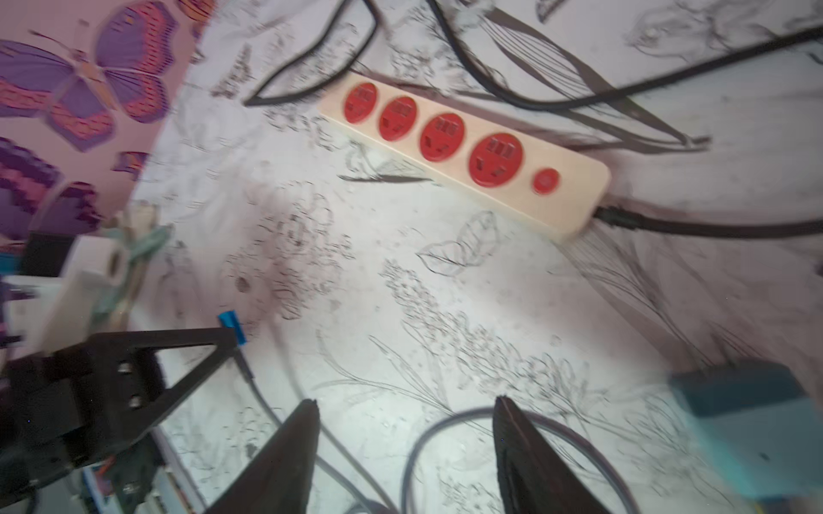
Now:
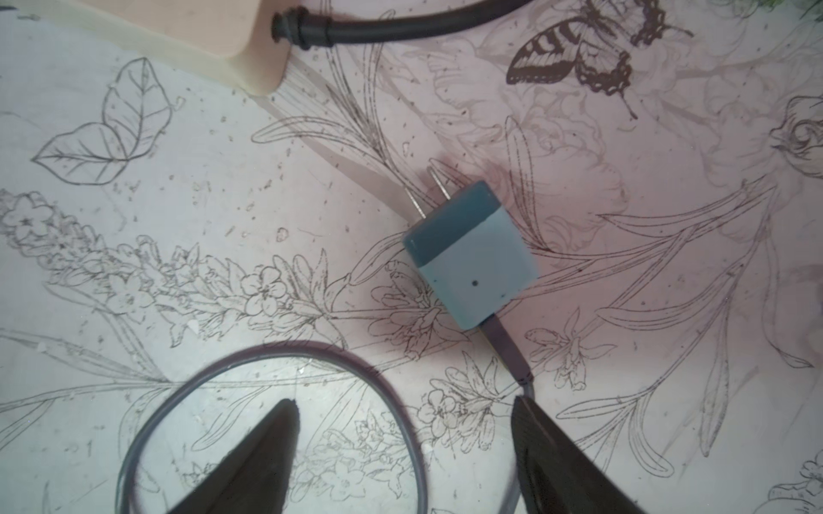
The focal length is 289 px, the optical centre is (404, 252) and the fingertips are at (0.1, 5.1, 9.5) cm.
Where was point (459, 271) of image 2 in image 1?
[747, 439]
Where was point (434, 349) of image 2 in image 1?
[684, 494]
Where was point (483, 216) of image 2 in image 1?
[787, 400]
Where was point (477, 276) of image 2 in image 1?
[769, 451]
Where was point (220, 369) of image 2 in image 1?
[486, 418]
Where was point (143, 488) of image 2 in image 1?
[415, 475]
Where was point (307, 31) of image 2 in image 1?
[622, 220]
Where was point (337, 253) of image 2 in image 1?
[599, 370]
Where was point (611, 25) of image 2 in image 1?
out of view
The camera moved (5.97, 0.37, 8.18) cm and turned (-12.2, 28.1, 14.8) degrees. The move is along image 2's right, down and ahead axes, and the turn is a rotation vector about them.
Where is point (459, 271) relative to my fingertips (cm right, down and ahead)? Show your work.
Same point in image 1: (747, 439)
Lens distortion: small
Without the rotation = (747, 439) rotated by (12.2, -28.1, -14.8) degrees = (525, 275)
Disparity in x = 525 - 459 = 66 px
Pixels from centre = 525 - 404 = 121 px
Depth = (focal length * move right - pixels from centre * move ahead) / disparity = (289 * 5.97 - 121 * 8.18) / 66 = (1725.33 - 989.78) / 66 = 735.55 / 66 = 11.1 cm
Right of the camera = (x - centre x) * depth / focal length = (459 - 404) * 11.1 / 289 = 2.1 cm
Down from the camera = (y - centre y) * depth / focal length = (271 - 252) * 11.1 / 289 = 0.7 cm
Offset = (right, down, depth) - fingertips = (2.1, 0.7, 11.1) - (0.1, 5.1, 9.5) = (2.0, -4.4, 1.6) cm
Between the fingers? no
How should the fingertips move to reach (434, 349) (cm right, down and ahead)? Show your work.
Same point in image 1: (684, 494)
Lens distortion: small
Without the rotation = (684, 494) rotated by (12.2, -28.1, -14.8) degrees = (500, 323)
Disparity in x = 500 - 434 = 66 px
Pixels from centre = 500 - 404 = 96 px
Depth = (focal length * move right - pixels from centre * move ahead) / disparity = (289 * 5.97 - 96 * 8.18) / 66 = (1725.33 - 785.28) / 66 = 940.05 / 66 = 14.2 cm
Right of the camera ~ 1.5 cm
Down from the camera ~ 4.5 cm
Offset = (right, down, depth) - fingertips = (1.5, 4.5, 14.2) - (0.1, 5.1, 9.5) = (1.4, -0.6, 4.7) cm
Between the fingers? no
